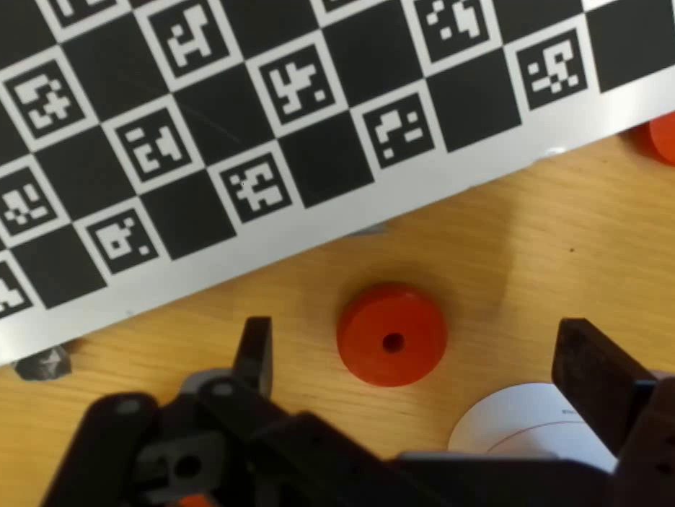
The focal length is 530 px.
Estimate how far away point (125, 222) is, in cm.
14.4
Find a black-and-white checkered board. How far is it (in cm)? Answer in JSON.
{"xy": [116, 146], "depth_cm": 13.7}
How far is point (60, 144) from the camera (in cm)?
13.6
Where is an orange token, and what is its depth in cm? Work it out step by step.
Location: (391, 334)
Edges: (353, 374), (429, 298)
Size in pixels = sqrt((429 - 353)^2 + (374 - 298)^2) = 107 px
Actual size ≈ 3.6 cm
Depth = focal length * actual size / size in pixels = 530 * 3.6 / 107 = 17.8 cm
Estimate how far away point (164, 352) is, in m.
0.18
